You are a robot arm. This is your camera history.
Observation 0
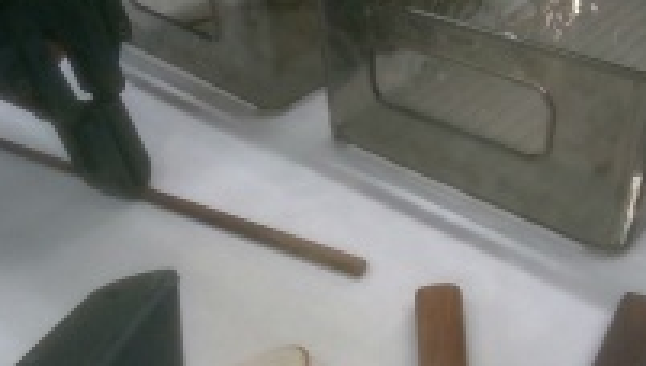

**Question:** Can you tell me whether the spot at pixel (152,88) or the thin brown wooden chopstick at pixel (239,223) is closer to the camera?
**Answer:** the thin brown wooden chopstick at pixel (239,223)

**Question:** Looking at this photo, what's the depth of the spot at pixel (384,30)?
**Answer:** 28.2 cm

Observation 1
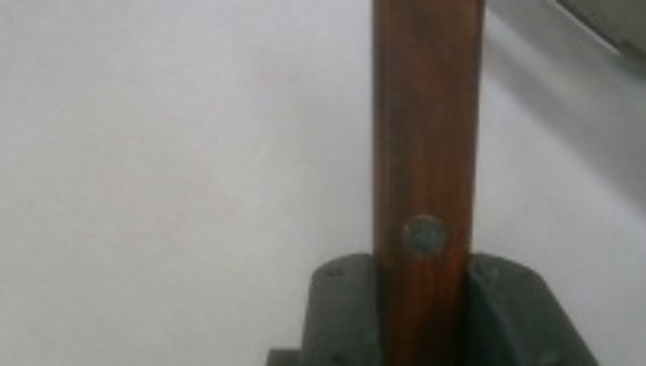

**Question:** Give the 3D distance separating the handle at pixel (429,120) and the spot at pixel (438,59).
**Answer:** 0.7 cm

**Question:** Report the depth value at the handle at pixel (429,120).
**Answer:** 8.1 cm

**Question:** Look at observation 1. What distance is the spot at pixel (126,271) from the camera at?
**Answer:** 16.9 cm

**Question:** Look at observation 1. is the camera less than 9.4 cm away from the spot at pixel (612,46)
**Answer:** no

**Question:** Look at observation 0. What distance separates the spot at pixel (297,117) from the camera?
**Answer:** 36.4 cm

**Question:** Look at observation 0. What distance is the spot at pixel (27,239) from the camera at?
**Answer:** 30.2 cm

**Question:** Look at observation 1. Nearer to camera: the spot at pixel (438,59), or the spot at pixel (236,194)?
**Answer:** the spot at pixel (438,59)

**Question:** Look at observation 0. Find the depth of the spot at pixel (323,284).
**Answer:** 26.3 cm

